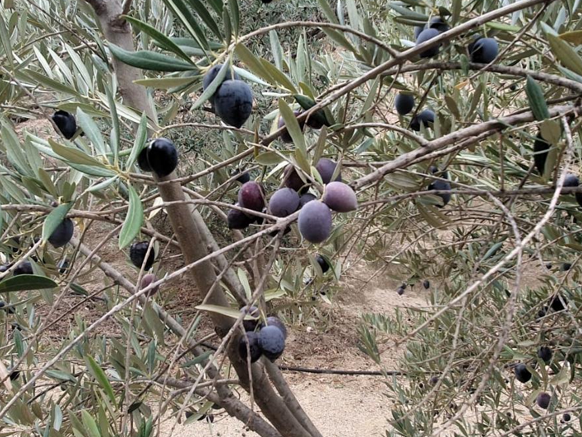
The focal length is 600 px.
> How far away from the viewer does the cluster of olives at (297,201) sit?
36.9 centimetres.
